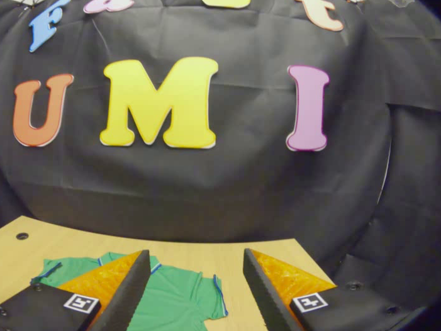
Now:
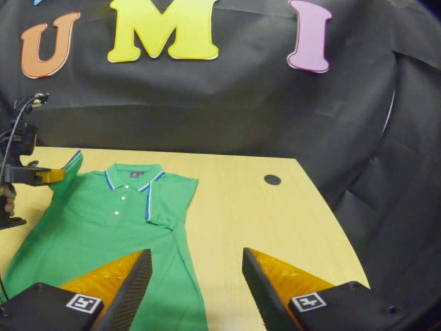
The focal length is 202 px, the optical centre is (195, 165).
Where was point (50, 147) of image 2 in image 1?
[41, 222]
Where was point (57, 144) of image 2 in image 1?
[49, 221]
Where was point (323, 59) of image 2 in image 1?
[321, 134]
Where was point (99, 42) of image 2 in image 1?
[92, 116]
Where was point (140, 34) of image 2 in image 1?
[134, 113]
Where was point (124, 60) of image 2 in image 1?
[118, 144]
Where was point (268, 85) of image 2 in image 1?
[266, 172]
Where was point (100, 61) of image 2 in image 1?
[92, 141]
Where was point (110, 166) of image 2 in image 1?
[103, 254]
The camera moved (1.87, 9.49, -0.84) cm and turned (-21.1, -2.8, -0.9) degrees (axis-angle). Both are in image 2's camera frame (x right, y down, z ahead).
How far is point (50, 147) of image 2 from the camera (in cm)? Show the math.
Match in image 1: (41, 222)
Lens distortion: too large to triangulate
Depth ≈ 70.0 cm
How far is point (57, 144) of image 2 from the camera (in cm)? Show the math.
Match in image 1: (49, 221)
Lens distortion: too large to triangulate
Depth ≈ 69.2 cm
